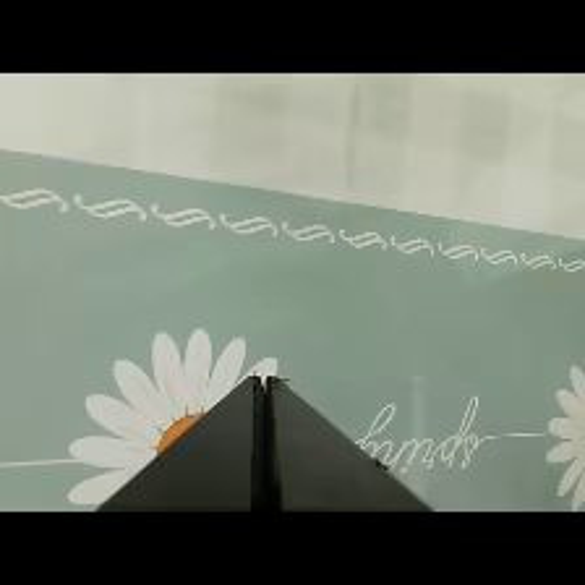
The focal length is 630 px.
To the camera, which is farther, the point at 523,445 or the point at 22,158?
the point at 523,445

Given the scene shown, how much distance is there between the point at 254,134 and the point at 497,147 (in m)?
0.164

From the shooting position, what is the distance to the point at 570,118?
1.343 ft

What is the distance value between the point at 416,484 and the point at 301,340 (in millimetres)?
119

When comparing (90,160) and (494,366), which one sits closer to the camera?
(90,160)

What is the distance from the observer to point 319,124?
327 millimetres

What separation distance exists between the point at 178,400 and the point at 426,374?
0.152 metres

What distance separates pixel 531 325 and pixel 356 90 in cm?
19.2

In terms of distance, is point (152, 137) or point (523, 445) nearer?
point (152, 137)

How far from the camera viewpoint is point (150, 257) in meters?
0.292

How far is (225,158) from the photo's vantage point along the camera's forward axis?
0.999ft

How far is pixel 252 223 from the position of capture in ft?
1.030

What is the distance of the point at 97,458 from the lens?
287mm

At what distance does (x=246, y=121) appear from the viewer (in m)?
0.308

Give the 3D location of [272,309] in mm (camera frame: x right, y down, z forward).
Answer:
(0, 3, 322)

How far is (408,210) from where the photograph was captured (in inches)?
14.04

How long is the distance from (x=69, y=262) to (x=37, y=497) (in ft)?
0.343

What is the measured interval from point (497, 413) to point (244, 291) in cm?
19.4

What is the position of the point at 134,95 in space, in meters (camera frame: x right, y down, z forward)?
(-0.062, -0.094, 0.283)

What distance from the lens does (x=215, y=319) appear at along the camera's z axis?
0.309m

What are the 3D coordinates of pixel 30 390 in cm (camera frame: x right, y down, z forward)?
(-10.5, 3.8, 27.2)
